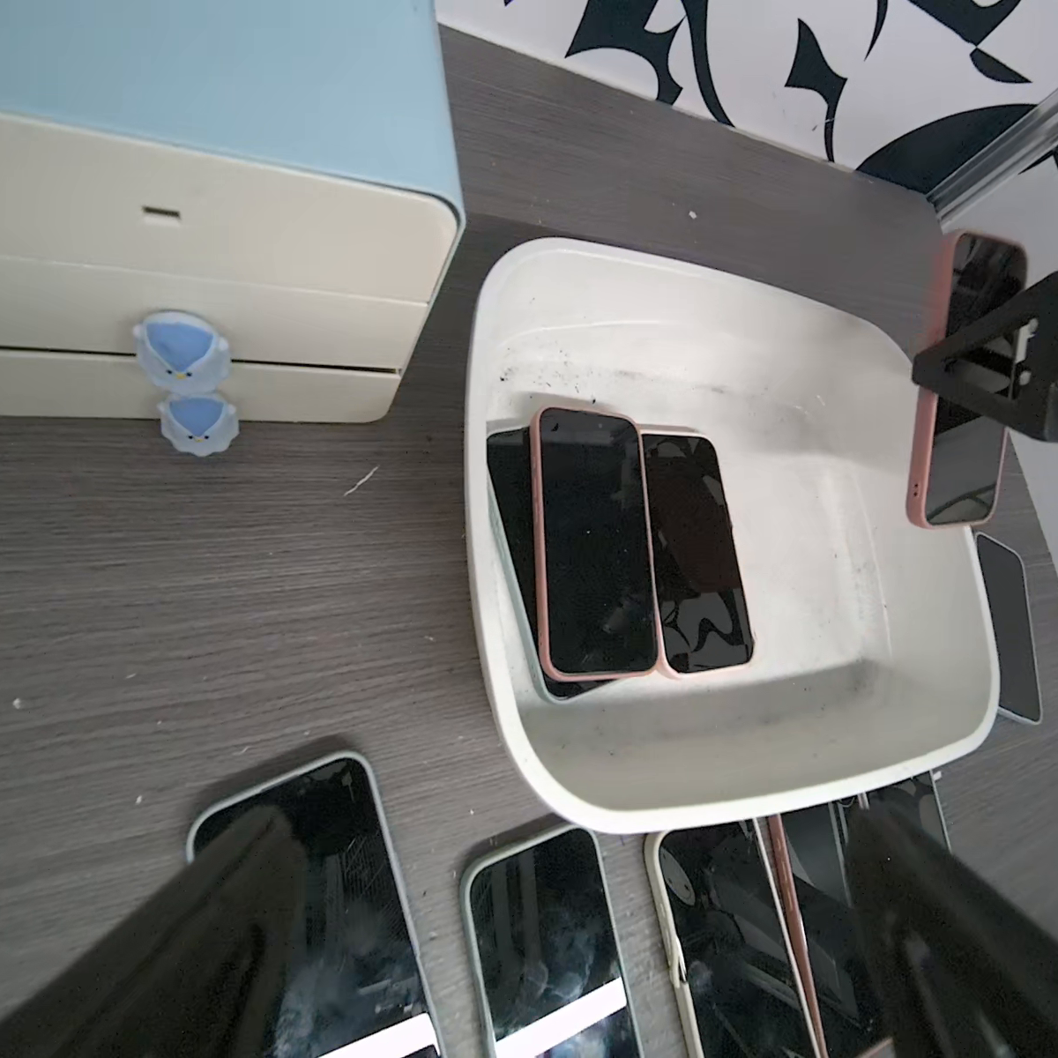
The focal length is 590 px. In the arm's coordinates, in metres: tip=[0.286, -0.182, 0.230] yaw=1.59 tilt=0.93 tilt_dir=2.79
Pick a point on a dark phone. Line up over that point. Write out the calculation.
Dark phone: at (696, 563)
Where the gripper would land: (358, 789)
Gap right in the image ≈ 0.190 m
Gap up in the image ≈ 0.120 m
Image right, in the arm's axes = (cos(yaw), sin(yaw)) = (cos(1.59), sin(1.59)) = (-0.019, 1.000)
Image up, in the arm's axes = (-sin(yaw), cos(yaw)) = (-1.000, -0.019)
Move = gap right * image right + gap up * image up = 0.190 * (-0.019, 1.000) + 0.120 * (-1.000, -0.019) = (-0.124, 0.188) m
New position = tip + move = (0.286, -0.182) + (-0.124, 0.188) = (0.162, 0.006) m
Distance to move = sqrt((-0.124)^2 + 0.188^2) = 0.225 m
Lined up before moving (within 0.02 m)? 0.225 >= 0.02, so no
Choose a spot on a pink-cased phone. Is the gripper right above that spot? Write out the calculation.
Pink-cased phone: at (572, 677)
Where the gripper would land: (358, 789)
Gap right in the image ≈ 0.102 m
Gap up in the image ≈ 0.050 m
Image right, in the arm's axes = (cos(yaw), sin(yaw)) = (cos(1.59), sin(1.59)) = (-0.019, 1.000)
Image up, in the arm's axes = (-sin(yaw), cos(yaw)) = (-1.000, -0.019)
Move = gap right * image right + gap up * image up = 0.102 * (-0.019, 1.000) + 0.050 * (-1.000, -0.019) = (-0.052, 0.101) m
New position = tip + move = (0.286, -0.182) + (-0.052, 0.101) = (0.234, -0.081) m
Distance to move = sqrt((-0.052)^2 + 0.101^2) = 0.114 m
Lined up (within 0.02 m)? 0.114 >= 0.02, so no
